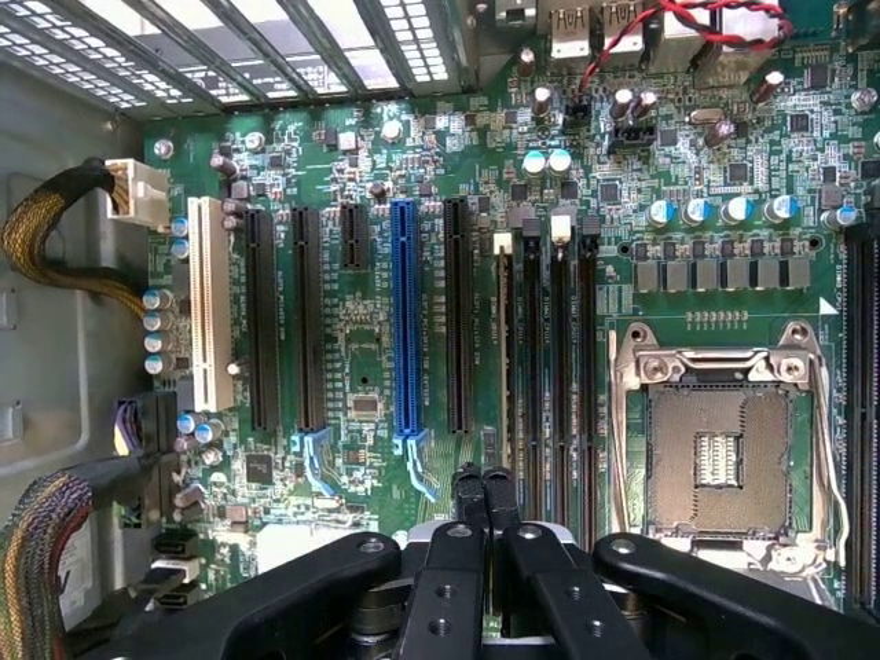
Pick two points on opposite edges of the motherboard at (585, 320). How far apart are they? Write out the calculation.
True size ≈ 27.1 cm
Edges: (147, 316), (856, 323)
Size in the image = √((856 - 147)² + (323 - 316)²) = 709 px
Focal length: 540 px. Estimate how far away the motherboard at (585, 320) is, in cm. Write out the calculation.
Depth = focal length · true size / size in the image = 540 · 27.1 / 709 = 20.6 cm
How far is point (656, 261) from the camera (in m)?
0.200
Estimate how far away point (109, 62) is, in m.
0.180
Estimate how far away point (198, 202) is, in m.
0.212
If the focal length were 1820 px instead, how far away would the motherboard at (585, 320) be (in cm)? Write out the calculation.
Depth = focal length · true size / size in the image = 1820 · 27.1 / 709 = 69.6 cm
